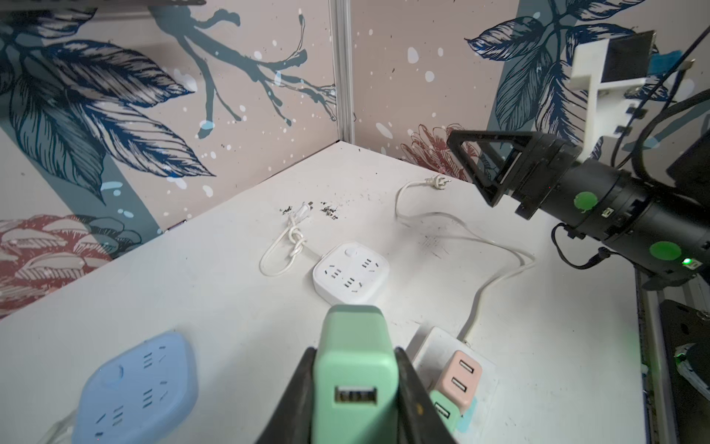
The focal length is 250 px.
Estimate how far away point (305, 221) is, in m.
0.509
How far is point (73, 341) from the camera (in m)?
0.334
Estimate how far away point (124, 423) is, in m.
0.240
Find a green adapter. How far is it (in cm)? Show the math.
Position in the image: (356, 373)
Endpoints: (313, 373), (398, 376)
Apparent size = √((398 − 313)² + (376 − 373)²) = 85 px
Physical size ≈ 2.5 cm
Distance from the camera = focal length × physical size / apparent size = 250 × 2.5 / 85 = 7.4 cm
